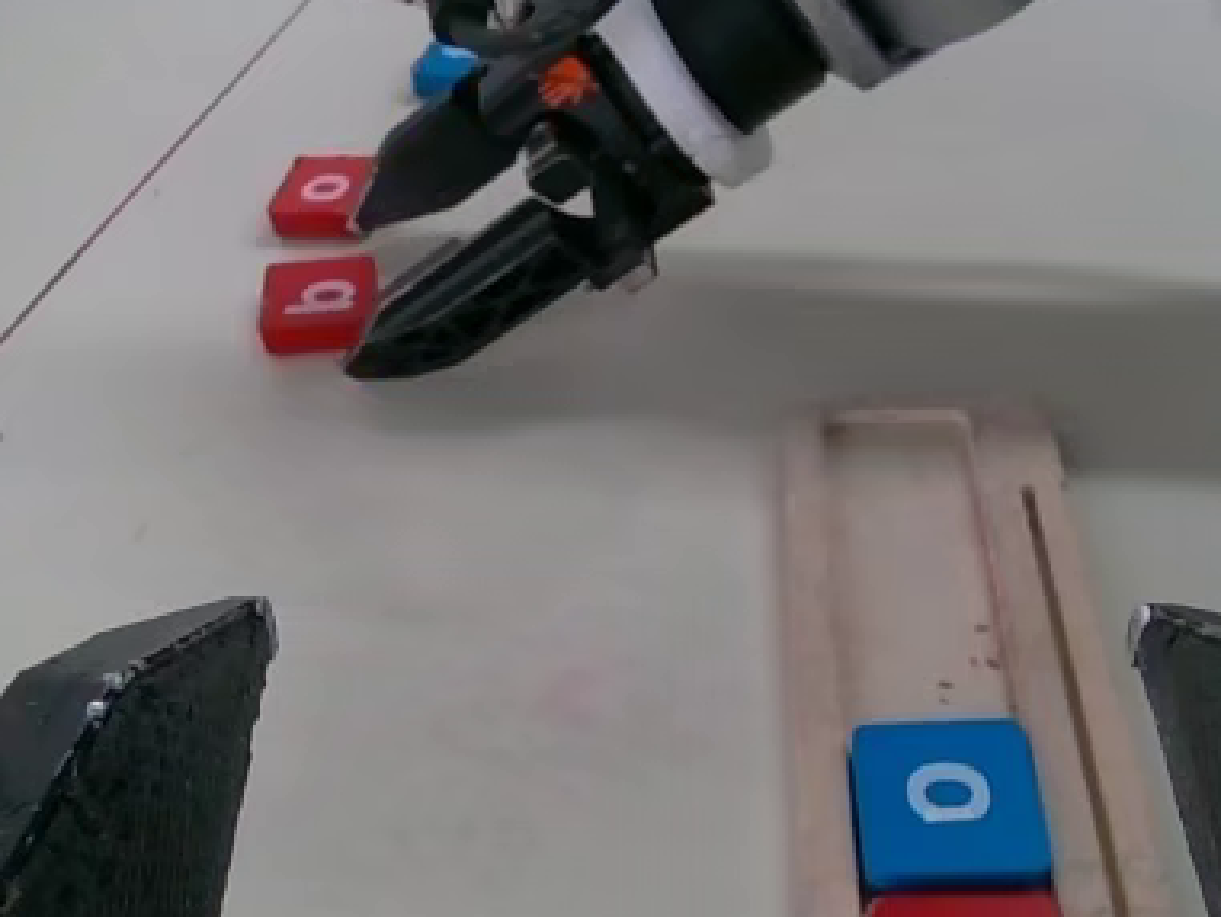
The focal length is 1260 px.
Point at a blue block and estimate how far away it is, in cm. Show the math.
Location: (950, 809)
Edges: (857, 810), (1039, 801)
Apparent size = √((1039 − 857)² + (810 − 801)²) = 182 px
Real size ≈ 3.0 cm
Depth = focal length × real size / apparent size = 1260 × 3.0 / 182 = 20.8 cm
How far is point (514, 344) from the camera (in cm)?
31.4
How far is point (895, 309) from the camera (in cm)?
31.2
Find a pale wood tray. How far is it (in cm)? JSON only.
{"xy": [934, 585], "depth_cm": 25.1}
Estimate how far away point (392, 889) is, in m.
0.22
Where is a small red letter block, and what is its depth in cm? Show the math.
Location: (315, 306)
Edges: (261, 306), (373, 306)
Apparent size = 373 − 261 = 112 px
Real size ≈ 2.9 cm
Depth = focal length × real size / apparent size = 1260 × 2.9 / 112 = 32.6 cm
